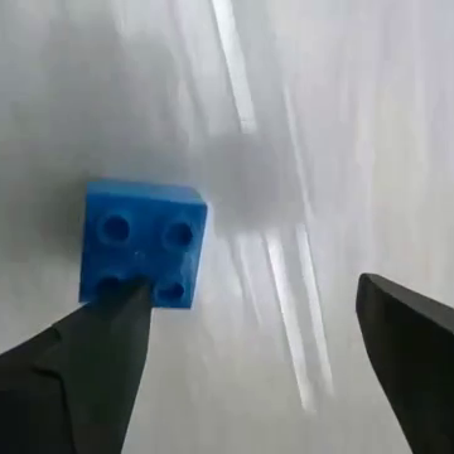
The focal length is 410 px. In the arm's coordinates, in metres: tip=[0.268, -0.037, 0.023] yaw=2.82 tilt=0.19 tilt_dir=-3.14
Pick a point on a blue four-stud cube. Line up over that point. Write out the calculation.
Blue four-stud cube: pixel (143, 242)
Spot straight below the gripper: (225, 257)
Gap right in the picture ≈ -0.028 m
Gap up in the picture ≈ 0.014 m
Picture right, in the arm's axes = (cos(yaw), sin(yaw)) = (cos(2.82), sin(2.82)) = (-0.949, 0.316)
Picture up, in the arm's axes = (-sin(yaw), cos(yaw)) = (-0.316, -0.949)
Move = gap right × picture right + gap up × picture up = -0.028 × (-0.949, 0.316) + 0.014 × (-0.316, -0.949) = (0.022, -0.022) m
Target = tip + move = (0.268, -0.037) + (0.022, -0.022) = (0.290, -0.059) m
Length of the move = √(0.022² + (-0.022)²) = 0.031 m
Lined up already (within 0.02 m)? 0.031 ≥ 0.02, so no
